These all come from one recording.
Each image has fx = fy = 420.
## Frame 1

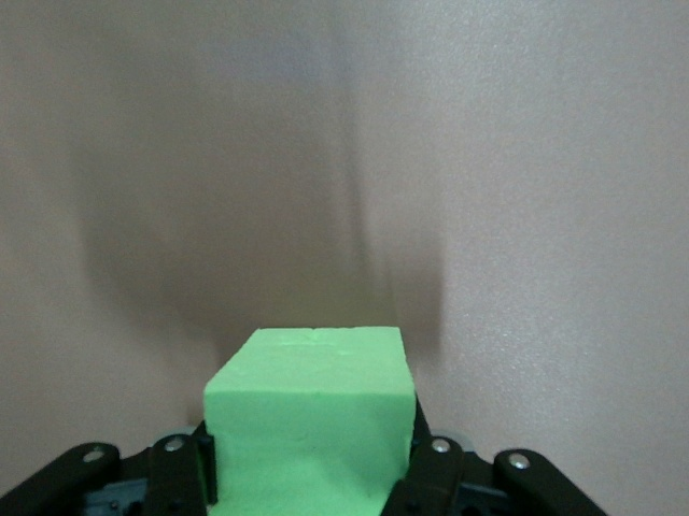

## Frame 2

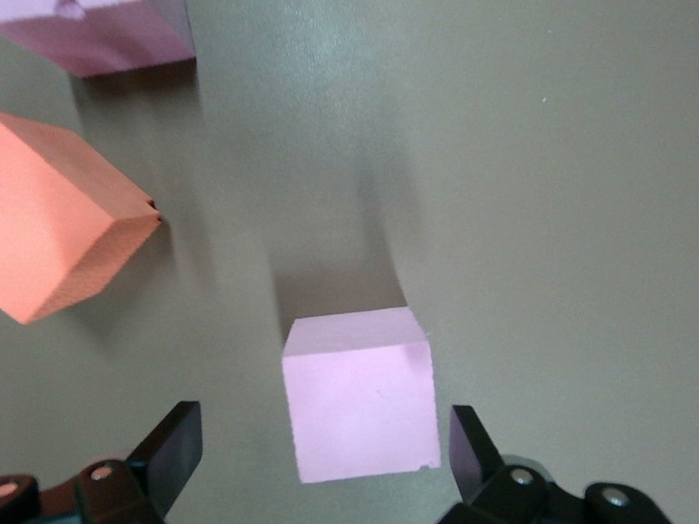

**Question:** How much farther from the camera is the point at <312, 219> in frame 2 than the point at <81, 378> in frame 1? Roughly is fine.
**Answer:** 42mm.

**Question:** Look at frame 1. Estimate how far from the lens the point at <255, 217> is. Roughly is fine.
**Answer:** 165mm.

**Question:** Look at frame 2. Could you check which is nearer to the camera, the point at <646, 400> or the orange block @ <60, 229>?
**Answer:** The orange block @ <60, 229>.

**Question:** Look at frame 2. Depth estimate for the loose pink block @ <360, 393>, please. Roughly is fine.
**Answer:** 179mm.

